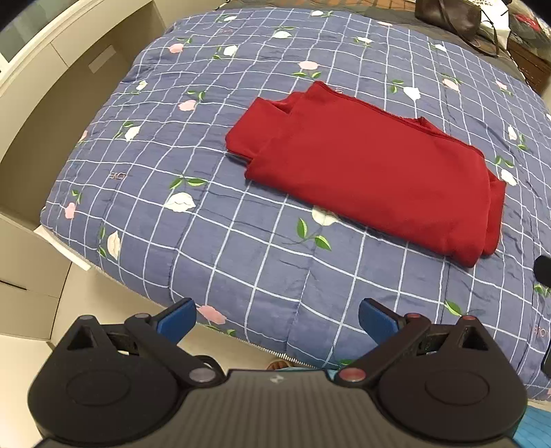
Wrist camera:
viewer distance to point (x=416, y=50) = 521mm
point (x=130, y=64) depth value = 1385mm
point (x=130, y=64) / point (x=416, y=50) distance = 1932mm
